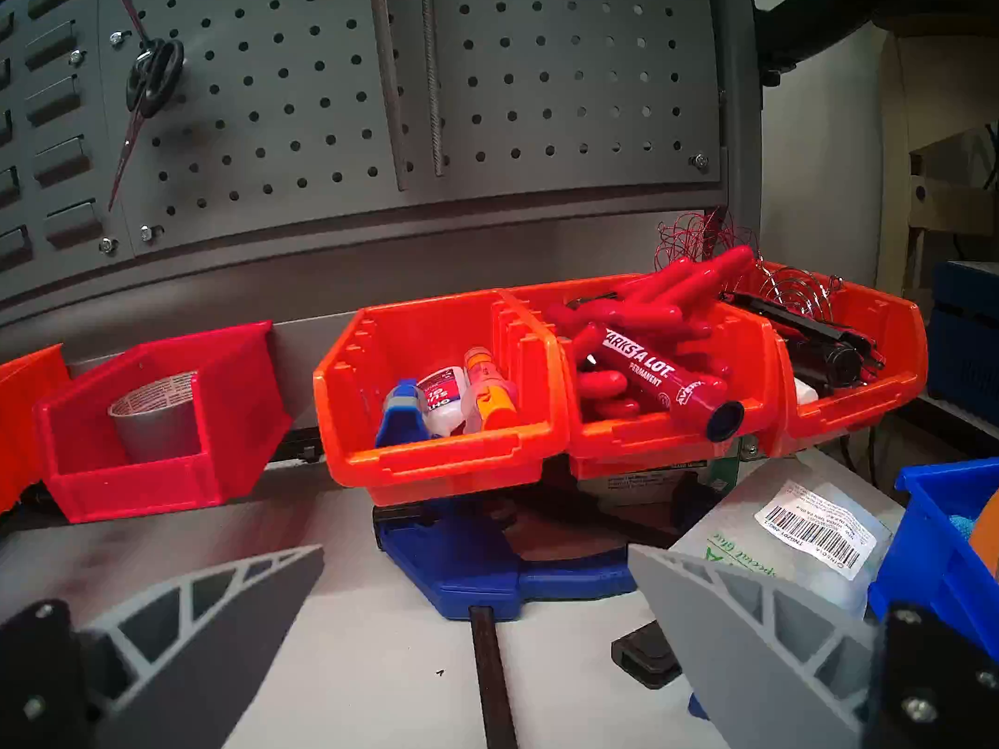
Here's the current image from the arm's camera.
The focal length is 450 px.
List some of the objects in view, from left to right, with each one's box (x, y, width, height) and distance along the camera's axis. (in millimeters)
red plastic bin: [35, 321, 256, 201], 251 mm
gray tape roll: [108, 372, 93, 91], 236 mm
red plastic bin: [313, 290, 255, 216], 308 mm
orange glue bottle: [465, 347, 54, 84], 220 mm
red plastic bin: [505, 275, 279, 204], 206 mm
red marker: [576, 370, 52, 30], 197 mm
red marker: [576, 298, 111, 35], 215 mm
red marker: [592, 397, 49, 23], 203 mm
red marker: [594, 328, 150, 114], 181 mm
red marker: [653, 245, 102, 66], 224 mm
red plastic bin: [758, 282, 170, 174], 213 mm

